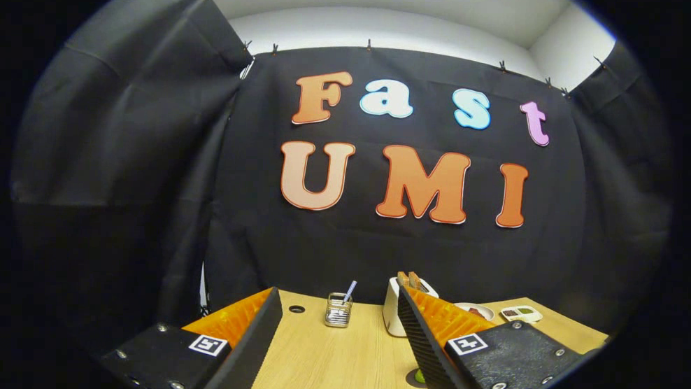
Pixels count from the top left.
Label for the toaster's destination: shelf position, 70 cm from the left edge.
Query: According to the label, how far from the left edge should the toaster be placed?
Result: The toaster should be placed 70 cm from the left edge.
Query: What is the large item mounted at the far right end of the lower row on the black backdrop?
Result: It is an orange letter I.
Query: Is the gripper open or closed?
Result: It is open.
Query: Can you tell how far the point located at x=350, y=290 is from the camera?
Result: 0.650 m
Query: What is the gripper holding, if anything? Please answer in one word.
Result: Nothing
